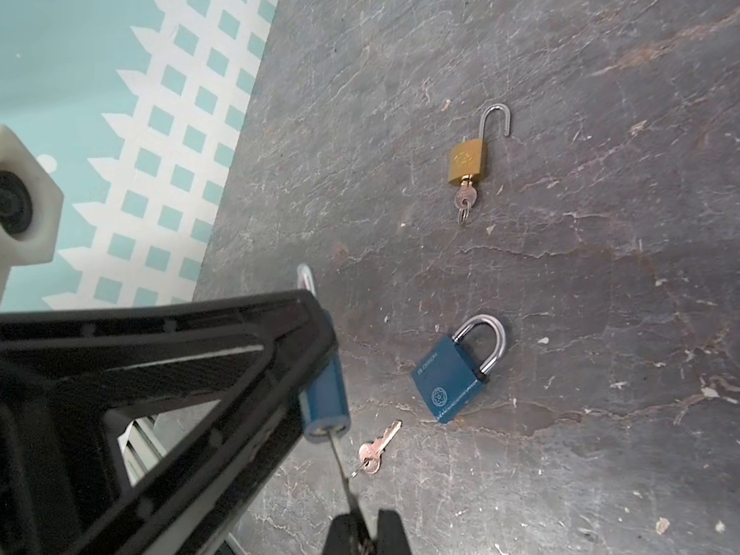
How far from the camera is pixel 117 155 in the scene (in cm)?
59.5

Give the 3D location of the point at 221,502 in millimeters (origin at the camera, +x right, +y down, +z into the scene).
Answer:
(-33, 47, 91)

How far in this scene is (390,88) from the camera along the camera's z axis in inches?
15.16

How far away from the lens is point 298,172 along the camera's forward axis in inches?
18.34

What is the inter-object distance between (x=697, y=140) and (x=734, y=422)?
0.393ft

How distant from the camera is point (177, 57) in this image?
0.64 m

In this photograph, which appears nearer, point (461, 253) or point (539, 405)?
point (539, 405)

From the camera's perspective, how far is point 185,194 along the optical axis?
2.158ft

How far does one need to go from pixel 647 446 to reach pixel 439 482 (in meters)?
0.11

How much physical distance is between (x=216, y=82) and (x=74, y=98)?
7.80 inches

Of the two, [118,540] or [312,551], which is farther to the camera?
[312,551]

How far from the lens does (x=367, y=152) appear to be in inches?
15.15

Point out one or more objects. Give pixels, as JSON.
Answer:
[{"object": "held key", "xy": [341, 470]}]

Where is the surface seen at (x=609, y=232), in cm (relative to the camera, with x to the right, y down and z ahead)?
(12.2, -2.1, 21.7)

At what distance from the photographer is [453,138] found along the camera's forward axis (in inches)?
12.40

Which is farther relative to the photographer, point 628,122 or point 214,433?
point 628,122

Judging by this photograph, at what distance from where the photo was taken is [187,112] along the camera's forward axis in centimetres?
65.3

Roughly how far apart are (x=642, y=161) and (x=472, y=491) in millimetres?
184
